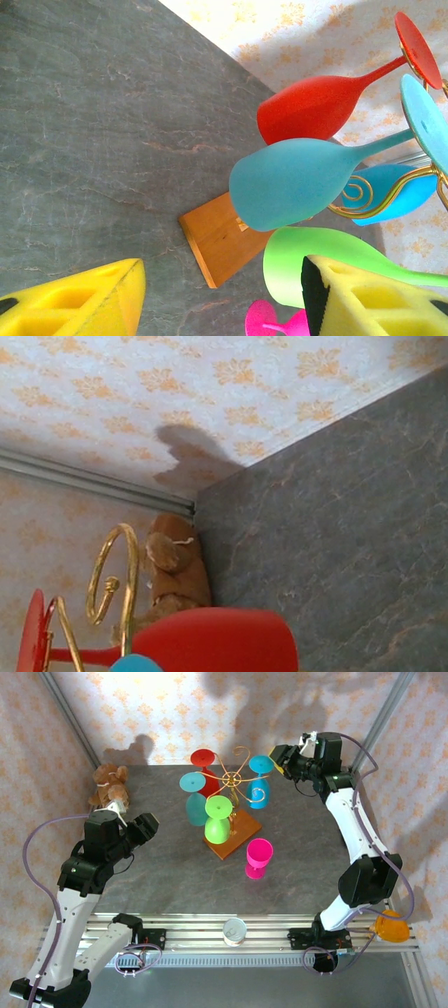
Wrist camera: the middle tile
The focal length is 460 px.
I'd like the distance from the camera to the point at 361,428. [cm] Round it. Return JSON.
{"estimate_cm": 57}
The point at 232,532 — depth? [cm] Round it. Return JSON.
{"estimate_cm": 76}
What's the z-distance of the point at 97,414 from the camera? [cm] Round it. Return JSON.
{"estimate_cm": 65}
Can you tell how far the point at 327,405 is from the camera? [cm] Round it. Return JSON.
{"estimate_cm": 58}
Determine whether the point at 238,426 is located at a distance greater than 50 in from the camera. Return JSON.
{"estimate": false}
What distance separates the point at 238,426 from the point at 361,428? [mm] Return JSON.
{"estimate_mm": 168}
